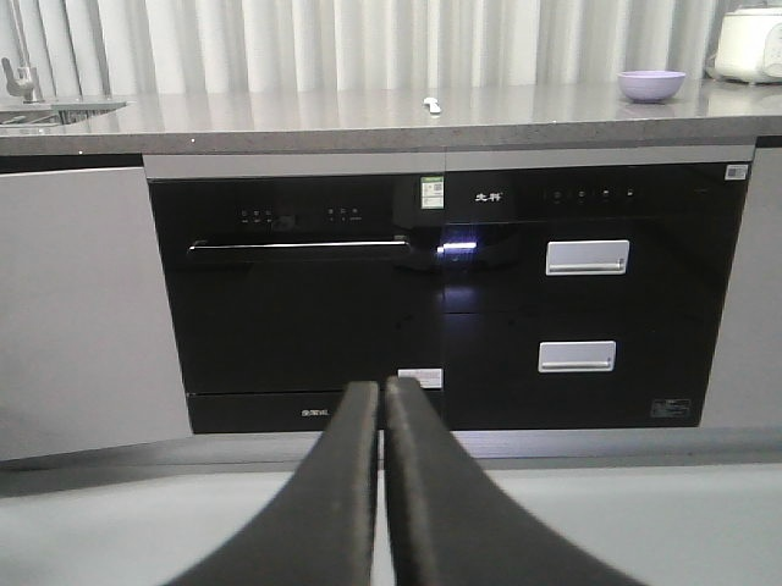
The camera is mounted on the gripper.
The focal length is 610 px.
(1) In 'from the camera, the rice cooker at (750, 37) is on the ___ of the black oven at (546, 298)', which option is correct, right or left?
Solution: Right.
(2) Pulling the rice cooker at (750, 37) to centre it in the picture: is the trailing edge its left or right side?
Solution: Right.
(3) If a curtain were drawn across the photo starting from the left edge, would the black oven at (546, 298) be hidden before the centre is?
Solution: No.
